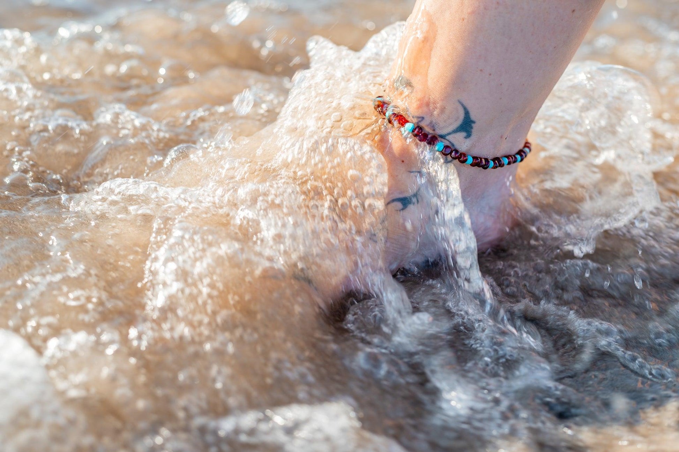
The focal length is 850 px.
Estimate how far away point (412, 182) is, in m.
0.46
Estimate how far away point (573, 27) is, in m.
0.42
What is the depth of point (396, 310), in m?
0.42
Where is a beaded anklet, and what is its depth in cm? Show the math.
Pixel: (438, 142)
Endpoints: (373, 106), (522, 160)
Span in pixels = √((522 - 373)² + (160 - 106)²) = 158 px
True span ≈ 8.5 cm
Distance = focal length × true span / span in pixels = 850 × 8.5 / 158 = 45.7 cm
